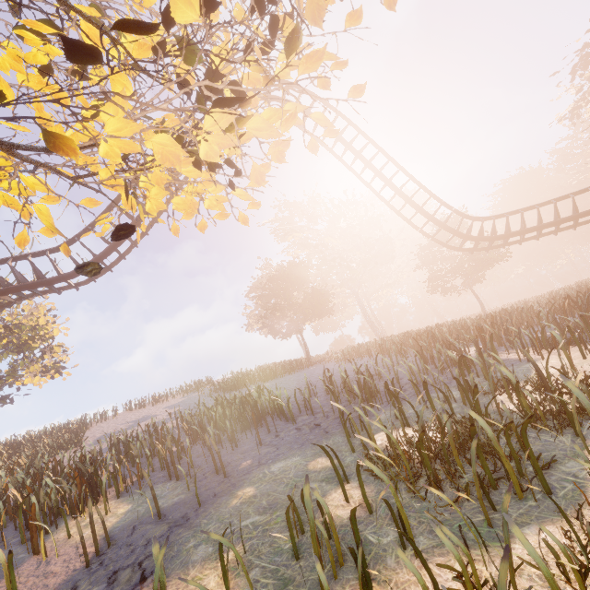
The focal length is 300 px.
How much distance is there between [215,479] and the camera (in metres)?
6.86

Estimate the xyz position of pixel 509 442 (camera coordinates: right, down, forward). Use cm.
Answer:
(274, 189, 378)

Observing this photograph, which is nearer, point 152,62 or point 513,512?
point 513,512

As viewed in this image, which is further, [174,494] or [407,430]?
[174,494]

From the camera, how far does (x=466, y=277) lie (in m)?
30.3

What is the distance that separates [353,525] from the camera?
2.83 meters

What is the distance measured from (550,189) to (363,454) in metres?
81.0

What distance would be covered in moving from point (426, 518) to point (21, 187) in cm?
822

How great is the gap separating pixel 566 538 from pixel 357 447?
3.78 meters

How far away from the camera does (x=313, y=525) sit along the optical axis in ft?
9.49

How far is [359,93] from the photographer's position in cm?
637

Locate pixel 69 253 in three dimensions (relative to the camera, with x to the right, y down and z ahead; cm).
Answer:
(-410, -76, 537)

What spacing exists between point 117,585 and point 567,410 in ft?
22.4

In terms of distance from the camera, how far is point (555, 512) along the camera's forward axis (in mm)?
3117

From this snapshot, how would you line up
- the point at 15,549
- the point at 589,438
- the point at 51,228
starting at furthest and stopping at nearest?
the point at 15,549, the point at 51,228, the point at 589,438

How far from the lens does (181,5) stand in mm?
3320

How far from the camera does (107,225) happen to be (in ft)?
20.1

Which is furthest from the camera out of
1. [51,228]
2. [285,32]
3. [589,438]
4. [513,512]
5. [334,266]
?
[334,266]

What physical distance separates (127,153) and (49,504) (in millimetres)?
8228

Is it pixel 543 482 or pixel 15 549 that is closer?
pixel 543 482

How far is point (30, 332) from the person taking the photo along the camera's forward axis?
19031 mm

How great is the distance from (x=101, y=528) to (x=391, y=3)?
1163 cm

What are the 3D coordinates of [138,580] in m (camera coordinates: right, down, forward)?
(-2.18, 3.99, 4.12)
